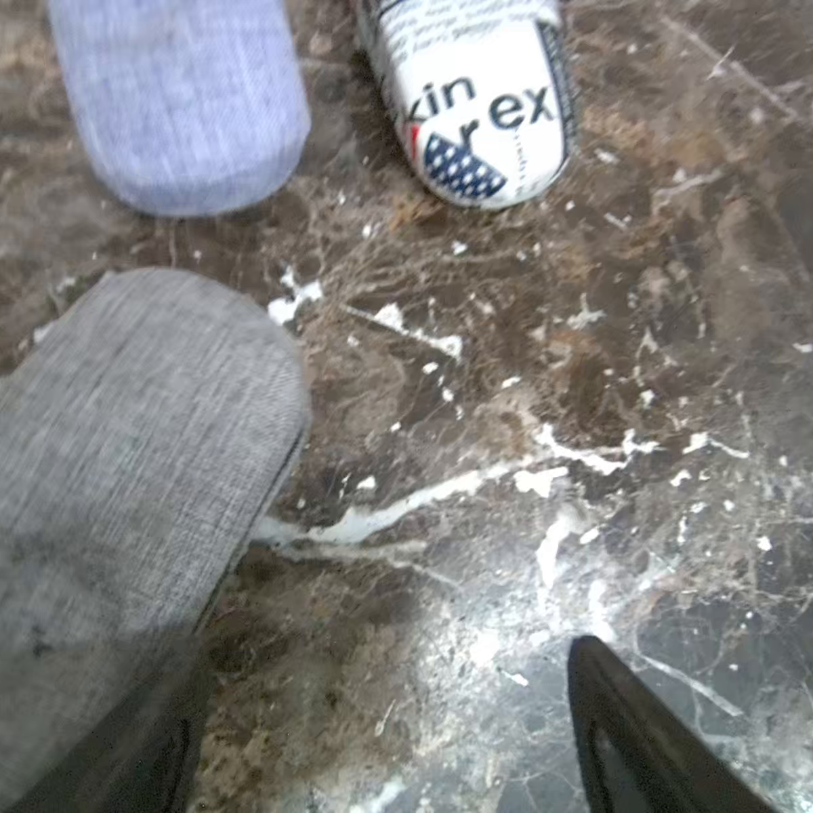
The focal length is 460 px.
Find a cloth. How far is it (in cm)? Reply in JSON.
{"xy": [184, 86], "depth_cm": 11.4}
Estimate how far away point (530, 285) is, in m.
0.167
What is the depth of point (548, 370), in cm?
16.3
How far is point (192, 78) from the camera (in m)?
0.114
